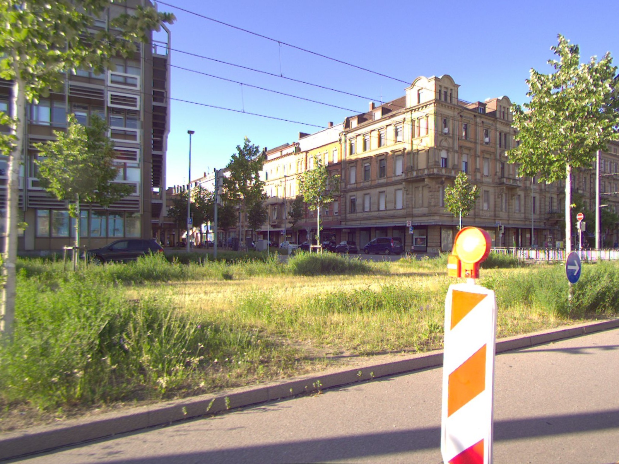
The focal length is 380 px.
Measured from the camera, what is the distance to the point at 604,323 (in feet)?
20.6

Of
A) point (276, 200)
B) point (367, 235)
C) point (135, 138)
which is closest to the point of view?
point (135, 138)

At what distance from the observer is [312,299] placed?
7625mm

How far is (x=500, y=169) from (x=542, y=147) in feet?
148

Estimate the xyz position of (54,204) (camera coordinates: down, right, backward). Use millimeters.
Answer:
(-2003, -19321, -29600)

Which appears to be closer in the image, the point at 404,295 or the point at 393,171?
the point at 404,295

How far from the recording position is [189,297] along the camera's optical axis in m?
8.47

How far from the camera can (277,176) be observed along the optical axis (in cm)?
6934

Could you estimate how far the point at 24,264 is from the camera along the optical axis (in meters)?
12.5

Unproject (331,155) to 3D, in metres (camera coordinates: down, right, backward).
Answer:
(-10.95, 3.38, -56.60)

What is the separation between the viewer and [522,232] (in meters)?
51.1

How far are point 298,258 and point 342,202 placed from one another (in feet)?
127

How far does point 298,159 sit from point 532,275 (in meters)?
57.6

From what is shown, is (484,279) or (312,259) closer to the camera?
(484,279)

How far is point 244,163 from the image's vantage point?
27536mm

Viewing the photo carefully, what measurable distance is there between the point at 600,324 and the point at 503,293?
6.00ft

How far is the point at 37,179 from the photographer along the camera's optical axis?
29223 millimetres

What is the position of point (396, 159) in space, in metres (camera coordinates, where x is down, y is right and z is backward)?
(-8.51, 10.65, -46.15)

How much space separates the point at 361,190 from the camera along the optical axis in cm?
5108

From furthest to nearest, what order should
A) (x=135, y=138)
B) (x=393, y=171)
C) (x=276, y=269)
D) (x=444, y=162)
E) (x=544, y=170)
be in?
(x=393, y=171) > (x=444, y=162) > (x=135, y=138) > (x=276, y=269) > (x=544, y=170)

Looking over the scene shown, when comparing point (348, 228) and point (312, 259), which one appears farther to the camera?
point (348, 228)

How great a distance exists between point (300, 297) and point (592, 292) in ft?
19.1

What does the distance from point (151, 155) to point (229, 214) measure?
21.1m
